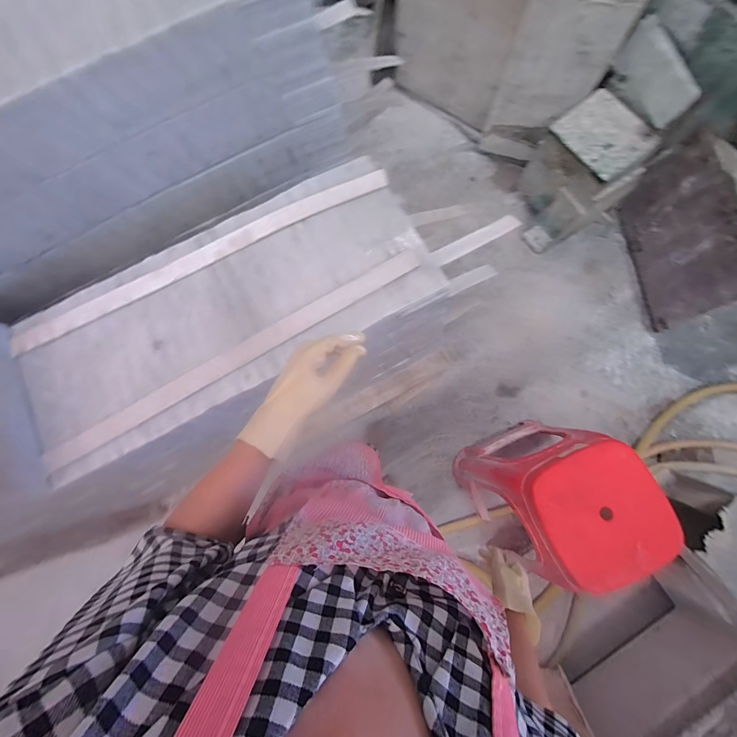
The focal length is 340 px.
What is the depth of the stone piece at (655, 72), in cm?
99.8
